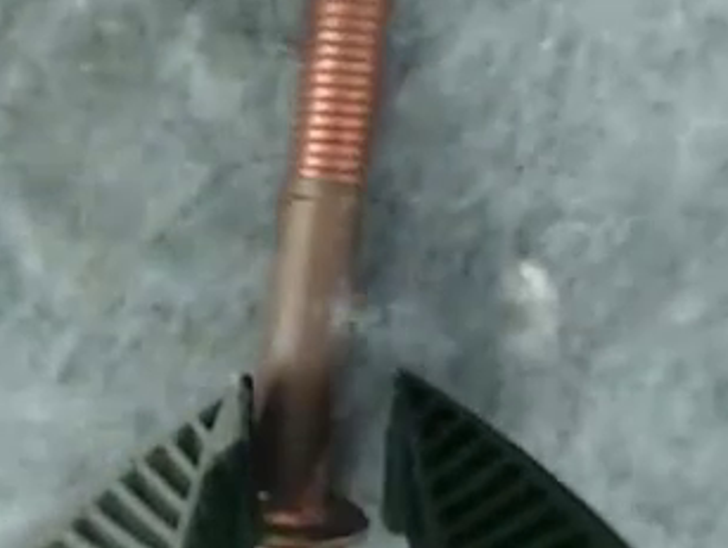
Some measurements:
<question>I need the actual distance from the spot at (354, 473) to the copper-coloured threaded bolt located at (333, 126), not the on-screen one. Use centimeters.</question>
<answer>Best guess: 4 centimeters.</answer>
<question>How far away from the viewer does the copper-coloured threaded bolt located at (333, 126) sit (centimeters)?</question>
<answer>The camera is 12 centimeters from the copper-coloured threaded bolt located at (333, 126).</answer>
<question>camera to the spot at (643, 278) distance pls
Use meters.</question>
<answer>Estimated at 0.13 meters.</answer>
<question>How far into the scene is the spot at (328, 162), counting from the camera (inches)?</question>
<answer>The depth is 5 inches.</answer>
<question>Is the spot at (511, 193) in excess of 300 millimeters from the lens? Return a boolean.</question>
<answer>false</answer>
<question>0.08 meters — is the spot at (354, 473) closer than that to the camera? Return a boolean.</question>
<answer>false</answer>
